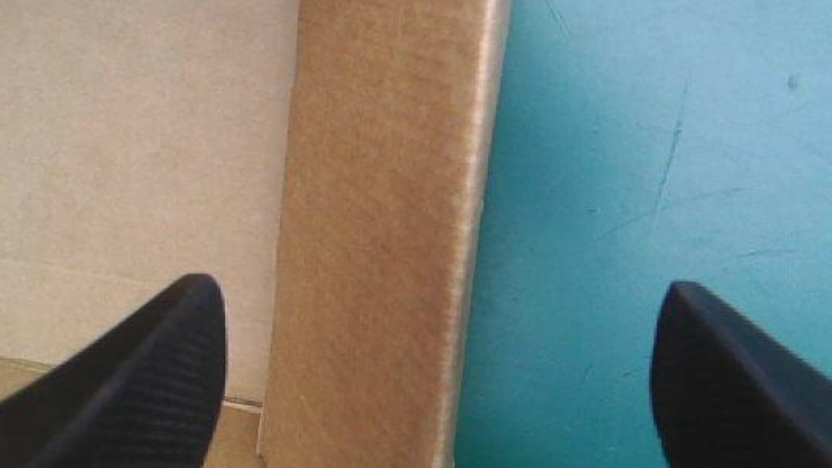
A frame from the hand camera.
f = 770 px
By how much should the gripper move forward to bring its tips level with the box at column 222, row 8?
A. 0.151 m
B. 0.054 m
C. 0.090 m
A
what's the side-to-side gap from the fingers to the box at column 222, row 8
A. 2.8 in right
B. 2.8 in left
B
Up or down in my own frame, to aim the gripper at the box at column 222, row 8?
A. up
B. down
A
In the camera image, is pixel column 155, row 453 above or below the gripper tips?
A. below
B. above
A
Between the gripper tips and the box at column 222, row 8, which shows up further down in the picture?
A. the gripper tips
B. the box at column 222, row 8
A
